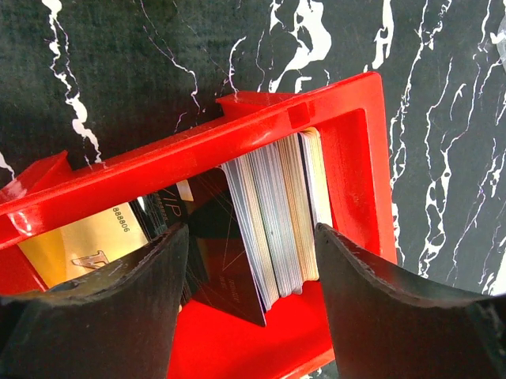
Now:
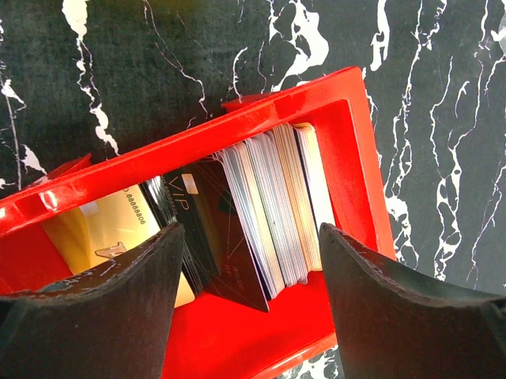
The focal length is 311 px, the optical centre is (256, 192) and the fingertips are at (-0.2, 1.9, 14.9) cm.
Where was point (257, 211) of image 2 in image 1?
[255, 221]
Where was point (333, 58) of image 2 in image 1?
[335, 54]
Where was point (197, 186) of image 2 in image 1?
[192, 193]
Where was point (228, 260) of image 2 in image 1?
[223, 271]
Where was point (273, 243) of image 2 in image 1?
[270, 253]
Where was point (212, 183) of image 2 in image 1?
[210, 191]
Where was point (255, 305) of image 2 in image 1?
[250, 317]
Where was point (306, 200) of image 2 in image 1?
[306, 209]
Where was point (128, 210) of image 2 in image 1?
[110, 217]
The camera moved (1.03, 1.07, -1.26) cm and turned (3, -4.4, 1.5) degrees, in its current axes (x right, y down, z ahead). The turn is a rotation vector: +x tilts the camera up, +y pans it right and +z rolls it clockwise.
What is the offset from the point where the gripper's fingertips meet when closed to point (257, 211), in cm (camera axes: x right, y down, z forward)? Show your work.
Match in image 1: (255, 221)
Lens distortion: small
Without the rotation = (255, 221) rotated by (-3, 4.4, -1.5) degrees = (280, 237)
Disparity in y = 237 - 211 = 26 px
Pixels from centre = 237 - 192 = 45 px
Depth = (focal length × move down - pixels from centre × move ahead) / disparity = (311 × 1.07 - 45 × (-1.26)) / 26 = (332.77 - (-56.7)) / 26 = 389.47 / 26 = 15.0 cm
Right of the camera = (x - centre x) × depth / focal length = (257 - 256) × 15.0 / 311 = 0.0 cm
Down from the camera = (y - centre y) × depth / focal length = (211 - 192) × 15.0 / 311 = 0.9 cm
From the fingertips = (right, down, depth) - fingertips = (0.0, 0.9, 15.0) - (-0.2, 1.9, 14.9) = (0.2, -1.0, 0.1) cm
Would the fingertips close on that exact spot? maybe
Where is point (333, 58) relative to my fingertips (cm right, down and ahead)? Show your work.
Match in image 1: (335, 54)
Lens distortion: small
Without the rotation = (335, 54) rotated by (-3, 4.4, -1.5) degrees = (355, 68)
Disparity in x = 355 - 333 = 22 px
Pixels from centre = 355 - 256 = 99 px
Depth = (focal length × move right - pixels from centre × move ahead) / disparity = (311 × 1.03 - 99 × (-1.26)) / 22 = (320.33 - (-124.74)) / 22 = 445.07 / 22 = 20.2 cm
Right of the camera = (x - centre x) × depth / focal length = (333 - 256) × 20.2 / 311 = 5.0 cm
Down from the camera = (y - centre y) × depth / focal length = (58 - 192) × 20.2 / 311 = -8.7 cm
From the fingertips = (right, down, depth) - fingertips = (5.0, -8.7, 20.2) - (-0.2, 1.9, 14.9) = (5.2, -10.6, 5.3) cm
Would the fingertips close on that exact spot? no
